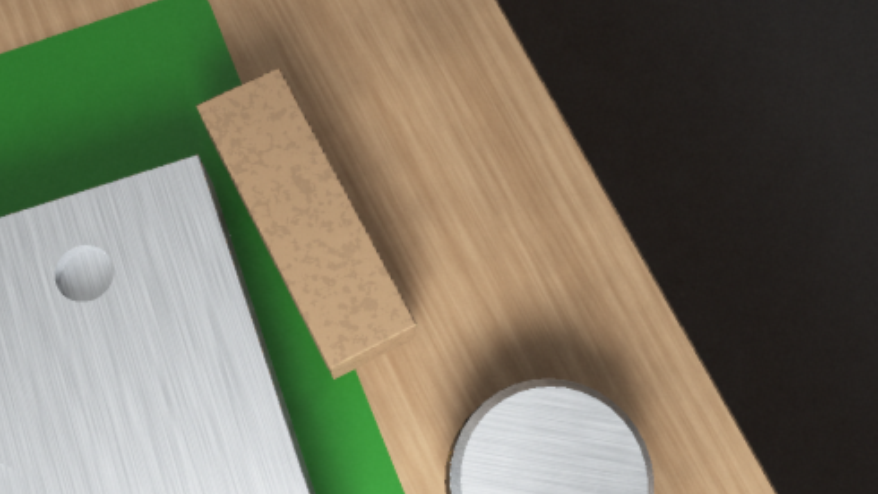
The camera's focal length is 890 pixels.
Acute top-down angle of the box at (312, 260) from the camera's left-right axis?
Approx. 62°
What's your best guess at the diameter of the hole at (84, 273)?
Approx. 25 mm
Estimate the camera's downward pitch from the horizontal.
Approx. 73°
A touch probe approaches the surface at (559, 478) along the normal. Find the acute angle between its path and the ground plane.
Approx. 90°
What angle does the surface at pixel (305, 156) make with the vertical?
Approx. 90°
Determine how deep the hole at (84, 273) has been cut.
Approx. 8 mm
